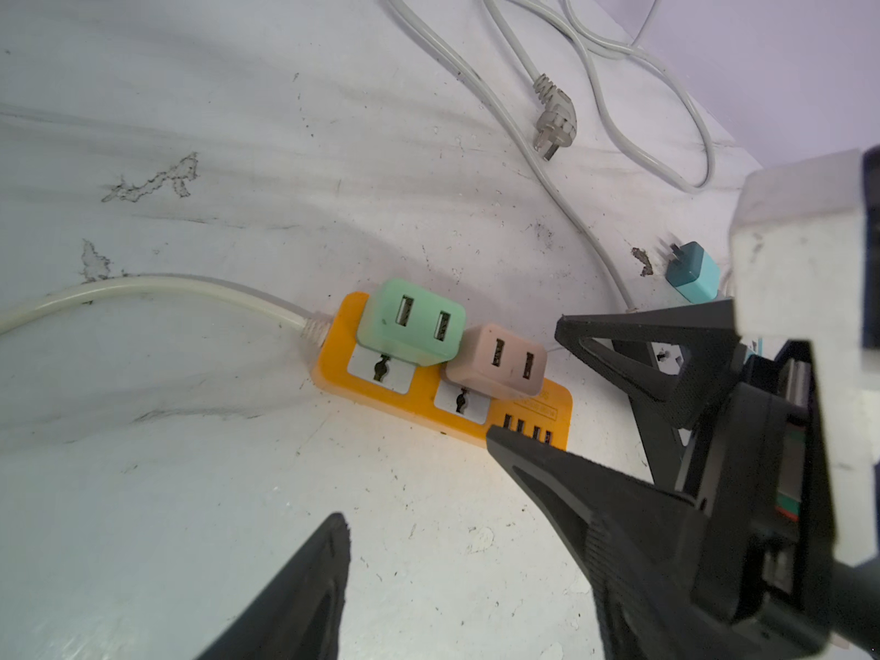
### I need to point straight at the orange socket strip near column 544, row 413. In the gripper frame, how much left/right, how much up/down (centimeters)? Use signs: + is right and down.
(+4.6, +6.6)

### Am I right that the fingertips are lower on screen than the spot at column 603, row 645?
no

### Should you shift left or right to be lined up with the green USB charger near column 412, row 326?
left

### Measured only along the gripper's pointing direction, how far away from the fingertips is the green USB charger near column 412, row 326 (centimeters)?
8.1

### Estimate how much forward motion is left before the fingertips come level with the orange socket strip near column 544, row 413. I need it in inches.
4.9

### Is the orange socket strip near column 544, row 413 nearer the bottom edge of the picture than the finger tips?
no

